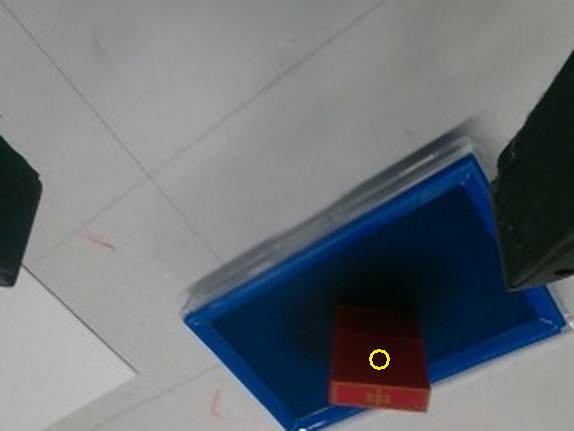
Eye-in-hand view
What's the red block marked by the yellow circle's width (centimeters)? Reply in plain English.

The red block marked by the yellow circle: about 3 cm.

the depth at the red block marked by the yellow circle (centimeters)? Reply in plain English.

That's 16 cm.

